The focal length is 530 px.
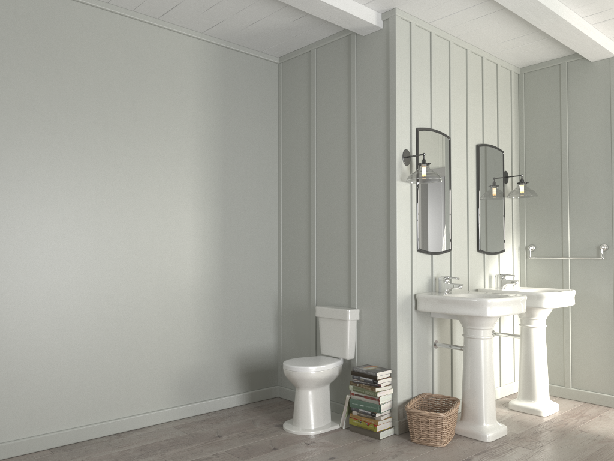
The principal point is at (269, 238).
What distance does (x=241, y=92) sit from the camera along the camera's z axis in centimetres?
414

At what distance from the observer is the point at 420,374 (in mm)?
3596

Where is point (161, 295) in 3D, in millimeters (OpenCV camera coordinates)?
(-747, 387, 3654)

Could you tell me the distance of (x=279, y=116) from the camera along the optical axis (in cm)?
437

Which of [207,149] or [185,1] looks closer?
[185,1]

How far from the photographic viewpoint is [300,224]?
4160mm

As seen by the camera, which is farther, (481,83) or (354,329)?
(481,83)

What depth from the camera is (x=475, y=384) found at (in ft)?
11.1

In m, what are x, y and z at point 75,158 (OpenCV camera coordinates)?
(-1.21, -0.50, 3.29)

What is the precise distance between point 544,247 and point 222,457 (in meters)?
3.16

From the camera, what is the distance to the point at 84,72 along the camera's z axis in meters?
3.33

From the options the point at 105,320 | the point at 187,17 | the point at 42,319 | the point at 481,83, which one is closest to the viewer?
the point at 42,319

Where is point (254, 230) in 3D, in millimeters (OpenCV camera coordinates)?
(-122, -63, 4193)

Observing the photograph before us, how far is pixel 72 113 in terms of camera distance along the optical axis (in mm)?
3284

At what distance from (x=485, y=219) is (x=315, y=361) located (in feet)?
5.90

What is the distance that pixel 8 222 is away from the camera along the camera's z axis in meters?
3.03

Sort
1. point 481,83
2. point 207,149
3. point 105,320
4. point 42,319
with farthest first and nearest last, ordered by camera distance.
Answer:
1. point 481,83
2. point 207,149
3. point 105,320
4. point 42,319

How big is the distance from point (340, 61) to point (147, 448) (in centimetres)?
292

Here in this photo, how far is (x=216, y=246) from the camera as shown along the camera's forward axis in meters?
3.96

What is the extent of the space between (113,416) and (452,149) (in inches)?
118

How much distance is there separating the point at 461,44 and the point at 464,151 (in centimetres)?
80

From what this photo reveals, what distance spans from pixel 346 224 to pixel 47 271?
200 centimetres

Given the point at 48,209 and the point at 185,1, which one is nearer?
the point at 48,209
